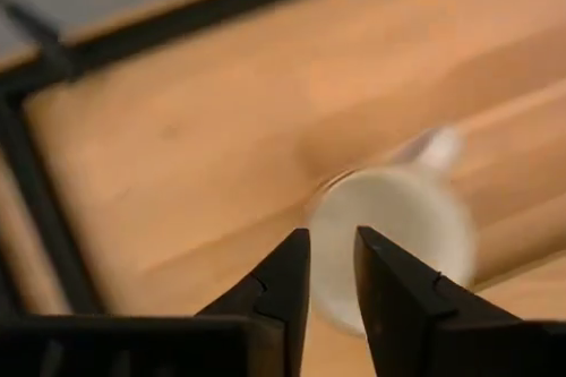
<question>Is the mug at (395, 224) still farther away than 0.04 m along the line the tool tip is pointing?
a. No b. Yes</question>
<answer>b</answer>
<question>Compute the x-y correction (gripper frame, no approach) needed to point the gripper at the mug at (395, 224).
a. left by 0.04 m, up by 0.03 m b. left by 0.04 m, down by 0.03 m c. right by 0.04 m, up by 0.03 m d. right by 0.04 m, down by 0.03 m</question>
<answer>d</answer>
